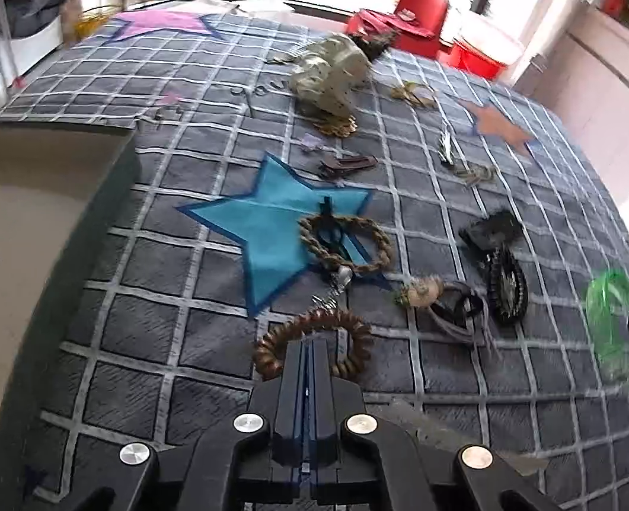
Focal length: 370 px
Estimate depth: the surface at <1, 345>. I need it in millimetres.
139mm
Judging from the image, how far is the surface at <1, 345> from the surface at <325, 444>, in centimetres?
18.3cm
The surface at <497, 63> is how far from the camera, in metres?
1.497m
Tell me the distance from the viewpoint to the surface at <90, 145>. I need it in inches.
8.2in
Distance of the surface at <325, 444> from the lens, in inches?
2.9in
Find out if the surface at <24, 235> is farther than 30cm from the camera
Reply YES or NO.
NO
